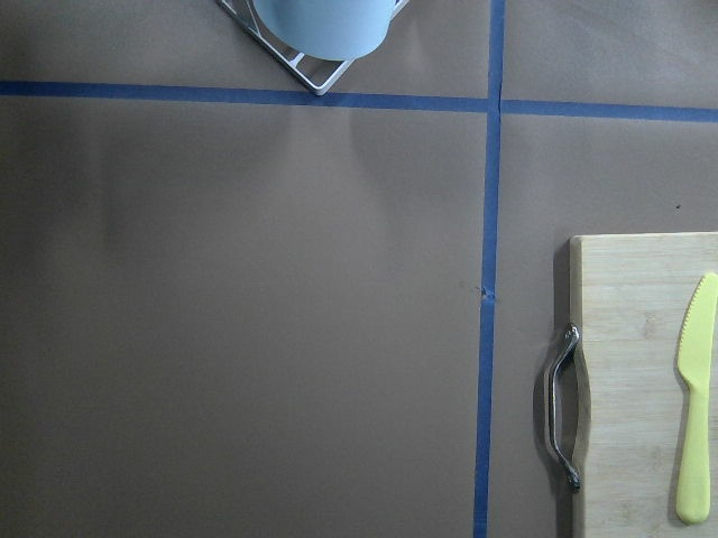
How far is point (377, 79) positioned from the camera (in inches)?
14.29

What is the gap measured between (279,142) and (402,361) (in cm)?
17.5

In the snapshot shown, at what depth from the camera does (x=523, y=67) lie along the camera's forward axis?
367 mm

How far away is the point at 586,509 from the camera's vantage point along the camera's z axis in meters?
0.36

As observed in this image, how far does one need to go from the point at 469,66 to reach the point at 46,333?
1.132 feet

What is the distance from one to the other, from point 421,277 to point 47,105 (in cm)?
28.1

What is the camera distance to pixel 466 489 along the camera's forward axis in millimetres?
370

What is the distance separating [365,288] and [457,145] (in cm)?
12.0

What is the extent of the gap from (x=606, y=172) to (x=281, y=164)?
9.06 inches

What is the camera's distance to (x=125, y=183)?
1.169 feet

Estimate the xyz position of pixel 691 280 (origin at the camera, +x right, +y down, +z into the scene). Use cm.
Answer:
(23.1, 0.6, 36.2)

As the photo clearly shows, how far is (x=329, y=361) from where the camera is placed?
36.5 centimetres

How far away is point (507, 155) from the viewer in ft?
1.21

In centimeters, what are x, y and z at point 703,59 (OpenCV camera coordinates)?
(24.8, -15.3, 37.3)

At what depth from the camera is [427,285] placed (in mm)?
367

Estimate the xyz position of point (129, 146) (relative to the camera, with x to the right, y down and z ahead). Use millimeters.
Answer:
(-157, -86, 356)

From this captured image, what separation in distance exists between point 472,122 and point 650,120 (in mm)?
128

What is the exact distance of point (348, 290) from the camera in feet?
1.20
